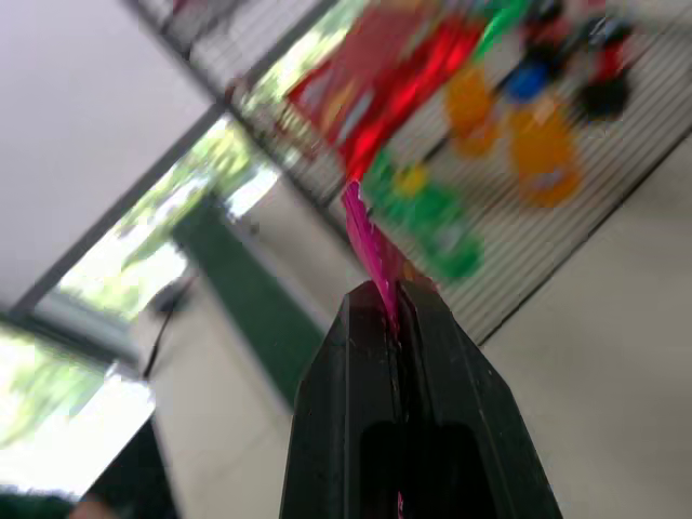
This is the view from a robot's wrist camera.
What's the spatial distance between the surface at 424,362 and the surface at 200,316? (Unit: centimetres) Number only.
66.4
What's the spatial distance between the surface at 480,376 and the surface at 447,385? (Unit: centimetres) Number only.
0.8
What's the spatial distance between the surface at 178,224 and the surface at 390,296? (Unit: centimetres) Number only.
70.2
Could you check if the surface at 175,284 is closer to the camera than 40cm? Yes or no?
No
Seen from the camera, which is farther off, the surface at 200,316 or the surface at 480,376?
surface at 200,316
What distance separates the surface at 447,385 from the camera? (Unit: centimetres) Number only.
6.3
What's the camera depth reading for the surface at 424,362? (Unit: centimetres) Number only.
6.5
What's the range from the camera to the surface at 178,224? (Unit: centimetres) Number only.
71.8
